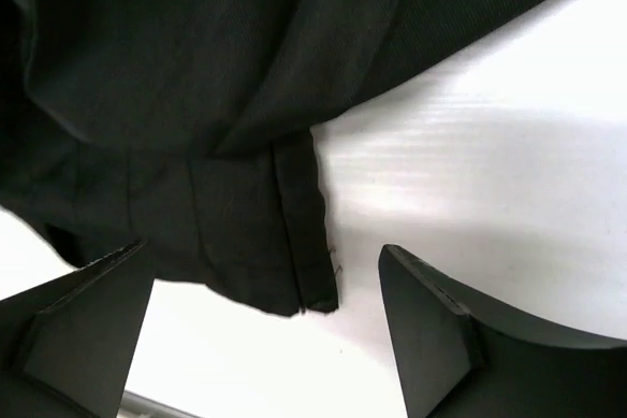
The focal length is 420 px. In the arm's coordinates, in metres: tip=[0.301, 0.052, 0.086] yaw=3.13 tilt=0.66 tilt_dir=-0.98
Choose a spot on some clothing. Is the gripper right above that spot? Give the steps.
Clothing: pixel (136, 88)
Spot straight below the gripper: (332, 193)
Offset right in the image ≈ -0.062 m
Offset up in the image ≈ 0.053 m
Image right, in the arm's axes = (cos(yaw), sin(yaw)) = (cos(3.13), sin(3.13)) = (-1.000, 0.012)
Image up, in the arm's axes = (-sin(yaw), cos(yaw)) = (-0.012, -1.000)
Move = offset right · image right + offset up · image up = -0.062 · (-1.000, 0.012) + 0.053 · (-0.012, -1.000) = (0.061, -0.054) m
Target = tip + move = (0.301, 0.052) + (0.061, -0.054) = (0.362, -0.002) m
Length of the move = √(0.061² + (-0.054)²) = 0.081 m
Lined up (within 0.02 m)? 0.081 ≥ 0.02, so no
